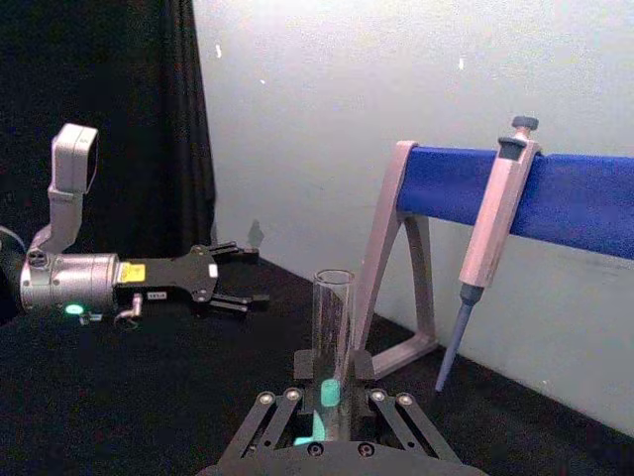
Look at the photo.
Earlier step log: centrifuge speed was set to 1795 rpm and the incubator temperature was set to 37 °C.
Prompt: Can you tell how far pixel (570, 146) is from the camera?
Response: 15.3 in

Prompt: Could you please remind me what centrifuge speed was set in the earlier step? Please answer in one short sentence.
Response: The centrifuge speed was set to 1795 rpm.

Prompt: What distance is pixel (556, 372) from the camera at?
Response: 17.0 in

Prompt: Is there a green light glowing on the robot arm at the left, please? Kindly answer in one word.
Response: Yes

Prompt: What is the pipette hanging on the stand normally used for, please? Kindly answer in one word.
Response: Dispensing

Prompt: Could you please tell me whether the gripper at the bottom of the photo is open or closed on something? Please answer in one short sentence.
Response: The gripper is closed around a clear glass tube.

Prompt: Which is more close to camera, pixel (300, 327) or the tube at (334, 338)?
Response: the tube at (334, 338)

Prompt: Less than 3.5 in from the camera: is that where pixel (317, 369) is?
Response: nope

